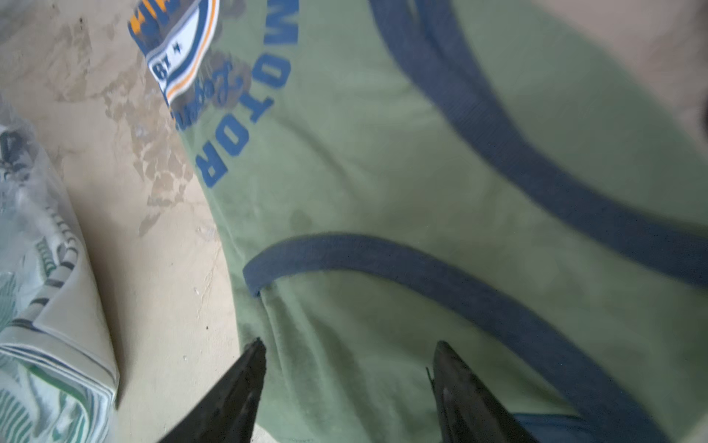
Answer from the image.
<question>How far is the fingertip position from the blue zip strip at x=620, y=422? Answer in centimetres.</question>
<answer>11.2 centimeters</answer>
